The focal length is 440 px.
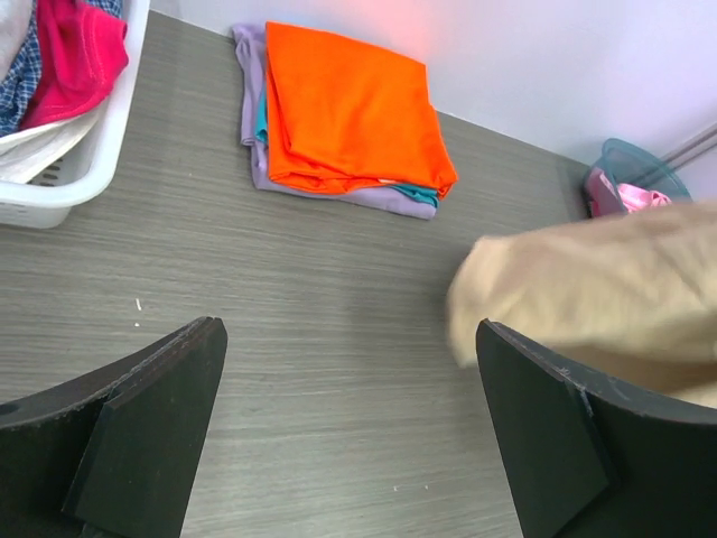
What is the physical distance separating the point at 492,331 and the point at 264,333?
0.980ft

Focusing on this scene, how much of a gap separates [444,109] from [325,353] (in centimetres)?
46.2

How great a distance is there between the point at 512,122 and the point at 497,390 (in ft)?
2.316

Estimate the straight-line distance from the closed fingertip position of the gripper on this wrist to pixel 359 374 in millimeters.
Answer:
288

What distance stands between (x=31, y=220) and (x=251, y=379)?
0.206 meters

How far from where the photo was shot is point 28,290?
1.068 feet

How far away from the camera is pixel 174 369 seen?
0.349 feet

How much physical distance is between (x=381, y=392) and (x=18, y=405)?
376 millimetres

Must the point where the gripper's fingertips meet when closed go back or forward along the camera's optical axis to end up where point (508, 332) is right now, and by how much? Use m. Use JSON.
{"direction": "back", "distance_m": 0.024}

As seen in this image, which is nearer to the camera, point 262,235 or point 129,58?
point 129,58

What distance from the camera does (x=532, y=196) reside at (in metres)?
0.713

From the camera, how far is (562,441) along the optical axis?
0.087 m

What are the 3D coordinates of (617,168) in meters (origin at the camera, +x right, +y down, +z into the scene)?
(0.501, -0.199, 0.845)

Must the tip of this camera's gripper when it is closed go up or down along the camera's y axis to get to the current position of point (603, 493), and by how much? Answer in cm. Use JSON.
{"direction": "down", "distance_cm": 1.9}

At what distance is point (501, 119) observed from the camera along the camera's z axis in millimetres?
726

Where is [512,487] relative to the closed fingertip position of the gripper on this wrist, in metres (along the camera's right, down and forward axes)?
(0.044, 0.039, -0.033)

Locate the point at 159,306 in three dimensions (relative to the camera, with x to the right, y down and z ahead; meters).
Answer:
(-0.167, 0.029, 0.366)

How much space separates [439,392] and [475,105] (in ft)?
1.519

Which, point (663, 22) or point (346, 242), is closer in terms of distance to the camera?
point (346, 242)

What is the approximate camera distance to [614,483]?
70mm

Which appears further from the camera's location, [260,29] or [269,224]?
[260,29]

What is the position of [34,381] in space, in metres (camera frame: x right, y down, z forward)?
(-0.228, 0.077, 0.304)

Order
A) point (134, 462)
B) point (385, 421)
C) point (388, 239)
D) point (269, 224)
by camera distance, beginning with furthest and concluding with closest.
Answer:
point (388, 239), point (269, 224), point (385, 421), point (134, 462)

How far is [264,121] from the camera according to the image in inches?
17.89

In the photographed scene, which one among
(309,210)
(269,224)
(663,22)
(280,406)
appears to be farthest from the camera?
(663,22)

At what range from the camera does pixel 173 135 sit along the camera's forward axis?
44.3 centimetres

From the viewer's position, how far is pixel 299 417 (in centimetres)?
38.1
